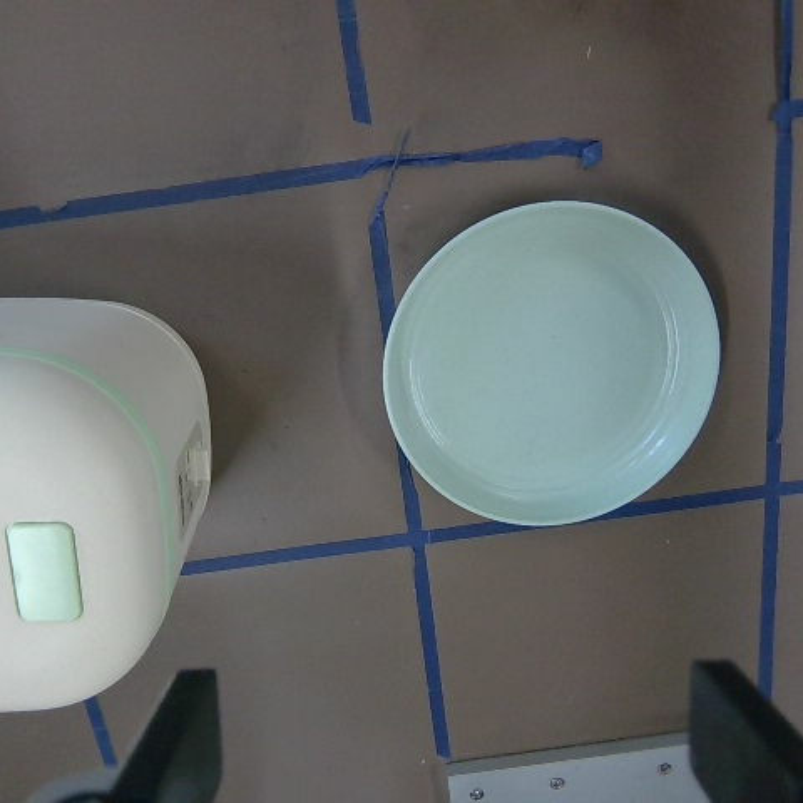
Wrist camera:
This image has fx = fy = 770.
### What advance is still needed to bring the fingertips level with the button? Reply in plain English.
0.147 metres ahead.

### Sideways distance, fingertips to the button? Reply in plain English.
Should be 0.151 metres to the left.

